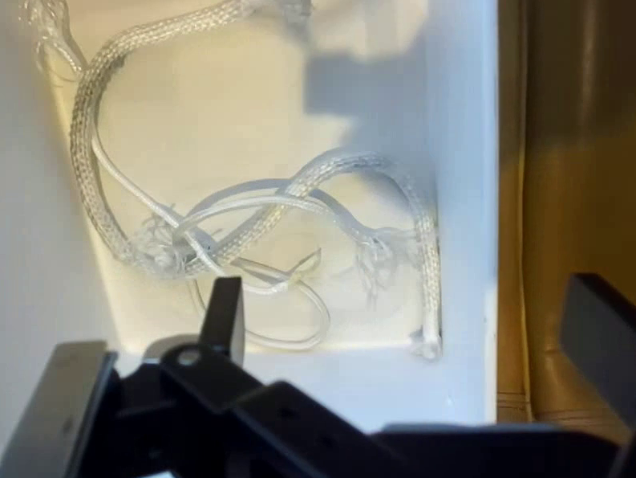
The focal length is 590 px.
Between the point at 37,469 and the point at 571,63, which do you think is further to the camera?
the point at 571,63

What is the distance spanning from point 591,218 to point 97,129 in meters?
0.36

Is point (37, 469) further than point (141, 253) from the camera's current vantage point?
No

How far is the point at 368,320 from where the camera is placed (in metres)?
0.47

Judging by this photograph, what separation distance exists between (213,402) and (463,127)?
24.1 centimetres

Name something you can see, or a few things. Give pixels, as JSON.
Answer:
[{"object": "S-bent rope", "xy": [261, 223]}]

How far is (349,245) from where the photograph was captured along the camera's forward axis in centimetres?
44.2

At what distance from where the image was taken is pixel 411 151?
0.41 meters

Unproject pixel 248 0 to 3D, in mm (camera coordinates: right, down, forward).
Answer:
(-46, -156, 384)

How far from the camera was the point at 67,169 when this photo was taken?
433mm

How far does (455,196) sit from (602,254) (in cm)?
15.2

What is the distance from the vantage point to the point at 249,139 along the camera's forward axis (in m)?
0.42

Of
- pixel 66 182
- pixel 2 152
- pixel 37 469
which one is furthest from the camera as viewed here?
pixel 66 182

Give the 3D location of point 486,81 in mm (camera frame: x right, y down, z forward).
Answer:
(67, -63, 238)

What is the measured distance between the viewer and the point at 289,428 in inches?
3.56

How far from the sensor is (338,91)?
40.1 centimetres

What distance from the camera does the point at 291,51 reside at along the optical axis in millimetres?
394

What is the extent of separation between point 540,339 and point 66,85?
1.313 ft
